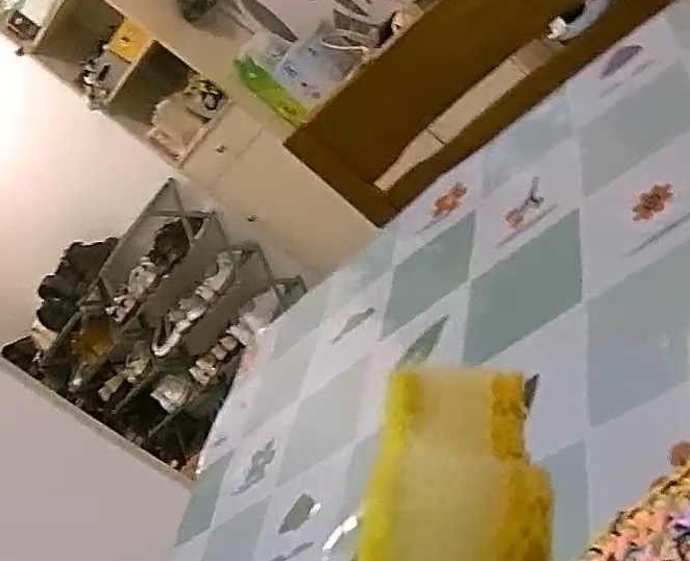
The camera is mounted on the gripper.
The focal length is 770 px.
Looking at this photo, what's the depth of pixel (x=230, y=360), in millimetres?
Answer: 3119 mm
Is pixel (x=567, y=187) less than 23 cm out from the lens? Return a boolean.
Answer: false
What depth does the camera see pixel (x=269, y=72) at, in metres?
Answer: 2.676 m
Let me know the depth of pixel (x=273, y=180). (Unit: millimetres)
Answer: 2797 mm
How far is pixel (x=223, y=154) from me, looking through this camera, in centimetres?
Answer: 276.1 cm
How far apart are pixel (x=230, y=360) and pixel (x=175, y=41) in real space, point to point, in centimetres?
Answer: 127.6 cm
